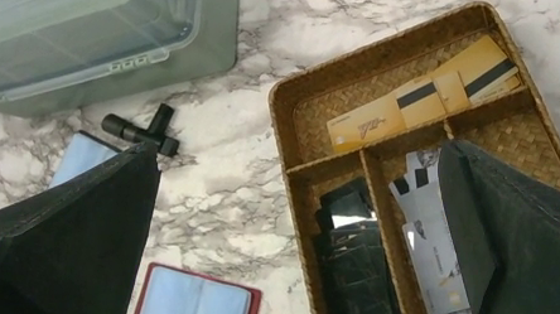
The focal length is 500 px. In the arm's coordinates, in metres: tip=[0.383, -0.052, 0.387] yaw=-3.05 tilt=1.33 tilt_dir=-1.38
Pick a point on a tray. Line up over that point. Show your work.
Tray: pixel (511, 126)
Going straight down, the gripper lands at: (471, 261)
Offset right in the picture ≈ 0.056 m
Offset up in the picture ≈ 0.122 m
Picture right, in the arm's axes = (cos(yaw), sin(yaw)) = (cos(-3.05), sin(-3.05)) = (-0.996, -0.091)
Picture up, in the arm's axes = (-sin(yaw), cos(yaw)) = (0.091, -0.996)
Move = offset right × picture right + offset up × picture up = 0.056 × (-0.996, -0.091) + 0.122 × (0.091, -0.996) = (-0.045, -0.127) m
New position = tip + move = (0.383, -0.052) + (-0.045, -0.127) = (0.338, -0.179) m
Distance to move = √((-0.045)² + (-0.127)²) = 0.135 m
Lined up before moving (within 0.02 m)? 0.135 ≥ 0.02, so no
